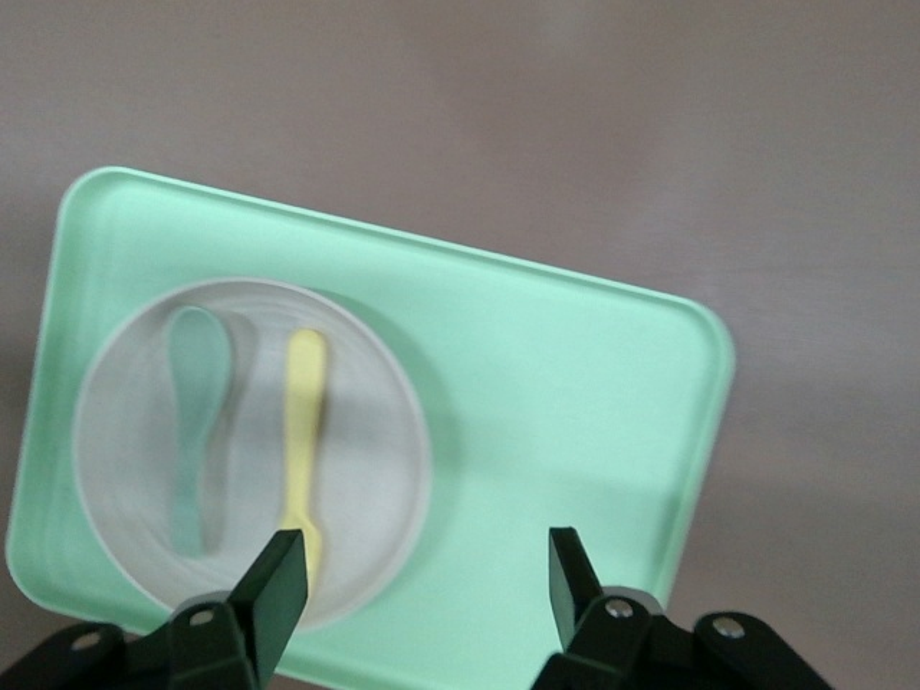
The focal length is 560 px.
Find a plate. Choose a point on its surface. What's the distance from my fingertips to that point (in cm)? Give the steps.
Where the fingertips would meet: pixel (426, 549), depth ≈ 16.4 cm
Plate: pixel (371, 470), depth ≈ 31.8 cm
Forward = object depth - fingertip depth = 31.8 - 16.4 = 15.4 cm
Right of the fingertips ≈ -4.2 cm
Down from the fingertips ≈ 1.1 cm
Total distance = √(forward² + right² + down²) = √(15.4² + (-4.2)² + 1.1²) = 16.0 cm
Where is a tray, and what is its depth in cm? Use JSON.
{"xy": [572, 388], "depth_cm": 30.8}
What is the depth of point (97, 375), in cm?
29.9
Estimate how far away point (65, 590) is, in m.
0.34
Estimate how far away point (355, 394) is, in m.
0.31
